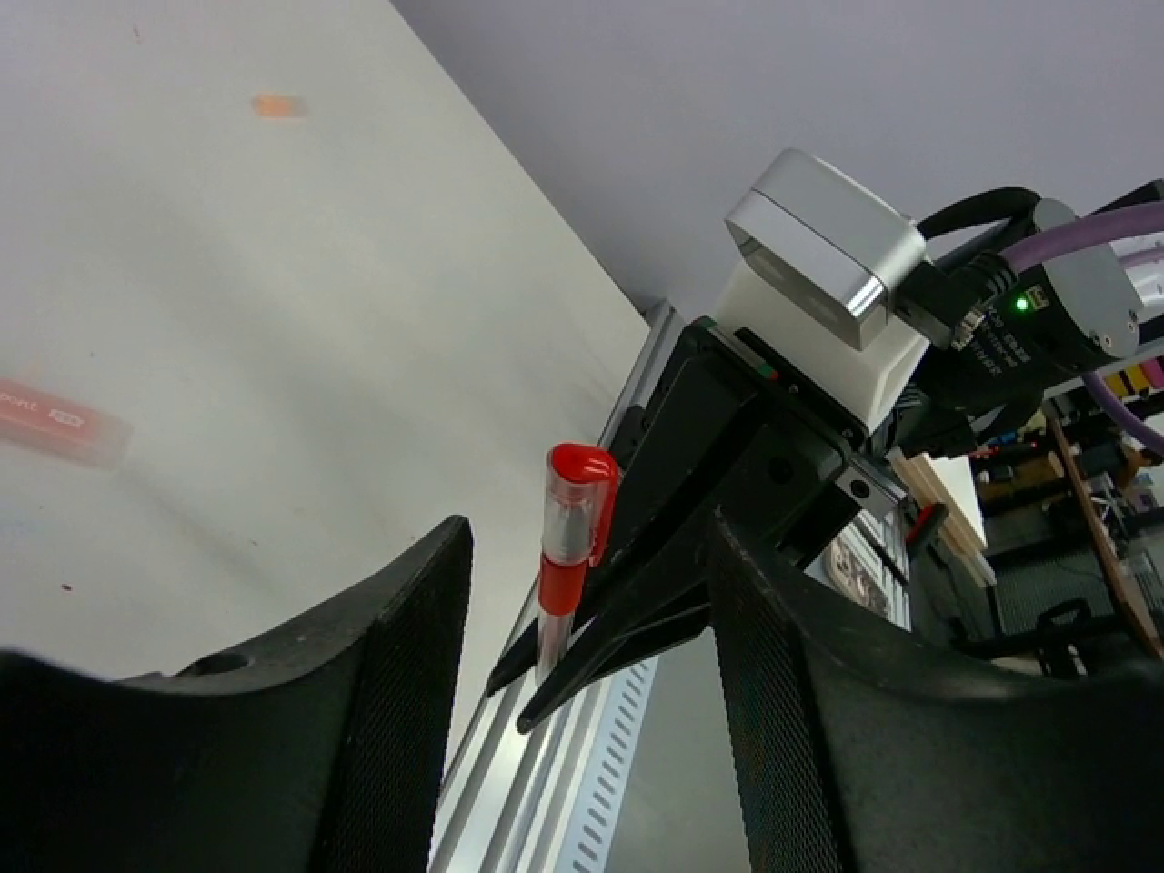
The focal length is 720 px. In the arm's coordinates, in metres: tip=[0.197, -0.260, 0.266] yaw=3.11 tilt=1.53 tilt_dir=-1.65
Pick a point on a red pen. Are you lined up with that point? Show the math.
Red pen: pixel (584, 473)
Spot straight below the gripper: (575, 532)
Gap right in the picture ~ -0.006 m
Gap up in the picture ~ 0.007 m
Picture right, in the arm's axes = (cos(yaw), sin(yaw)) = (cos(3.11), sin(3.11)) = (-1.000, 0.032)
Picture up, in the arm's axes = (-sin(yaw), cos(yaw)) = (-0.032, -1.000)
Move = gap right * picture right + gap up * picture up = -0.006 * (-1.000, 0.032) + 0.007 * (-0.032, -1.000) = (0.006, -0.007) m
Goal = tip + move = (0.197, -0.260) + (0.006, -0.007) = (0.203, -0.267) m
Length of the move = sqrt(0.006**2 + (-0.007)**2) = 0.009 m
Lined up (within 0.02 m)? 0.009 < 0.02, so yes
